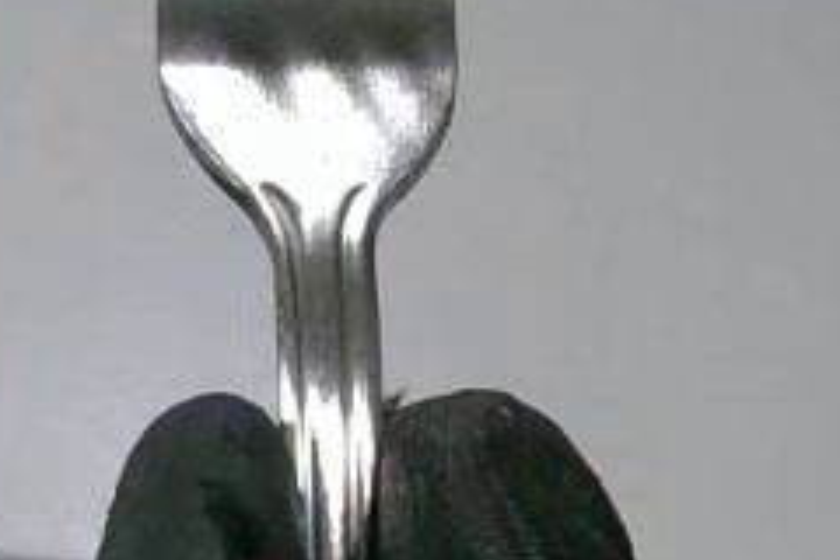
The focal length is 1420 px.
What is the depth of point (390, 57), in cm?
11.7
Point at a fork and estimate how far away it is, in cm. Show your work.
Pixel: (302, 12)
Edge pixels: (169, 105), (449, 105)
Apparent size = 449 - 169 = 280 px
Physical size ~ 2.3 cm
Depth = focal length * physical size / apparent size = 1420 * 2.3 / 280 = 11.7 cm
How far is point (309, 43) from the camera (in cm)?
11.8
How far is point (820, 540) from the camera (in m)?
0.290
